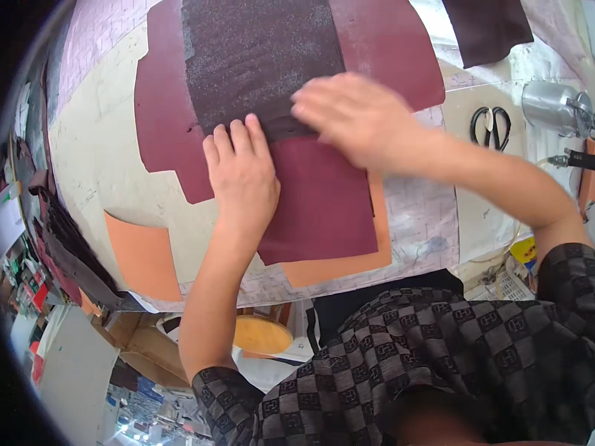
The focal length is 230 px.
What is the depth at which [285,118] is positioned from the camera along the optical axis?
30.5cm

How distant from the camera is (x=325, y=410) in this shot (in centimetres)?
17.8

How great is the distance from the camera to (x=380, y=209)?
1.230 ft

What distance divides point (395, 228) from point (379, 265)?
92 millimetres

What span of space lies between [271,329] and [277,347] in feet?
0.44

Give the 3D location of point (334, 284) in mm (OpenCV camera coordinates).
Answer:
(75, 130, 464)

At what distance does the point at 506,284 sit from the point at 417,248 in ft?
6.07

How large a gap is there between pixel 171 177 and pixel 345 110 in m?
0.31

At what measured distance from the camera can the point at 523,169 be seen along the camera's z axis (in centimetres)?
16.8

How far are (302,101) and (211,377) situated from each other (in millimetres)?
364

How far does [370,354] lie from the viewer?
0.717ft

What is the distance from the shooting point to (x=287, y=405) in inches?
7.36

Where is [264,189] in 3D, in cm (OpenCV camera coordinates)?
(-4.2, -4.2, 28.5)

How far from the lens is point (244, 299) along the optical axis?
500mm

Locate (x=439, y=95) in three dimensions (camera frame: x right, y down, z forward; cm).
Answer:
(21.1, -20.3, 26.3)

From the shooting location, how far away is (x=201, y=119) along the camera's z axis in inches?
11.99

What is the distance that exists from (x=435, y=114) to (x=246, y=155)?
29.2cm

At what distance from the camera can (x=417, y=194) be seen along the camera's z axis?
14.16 inches
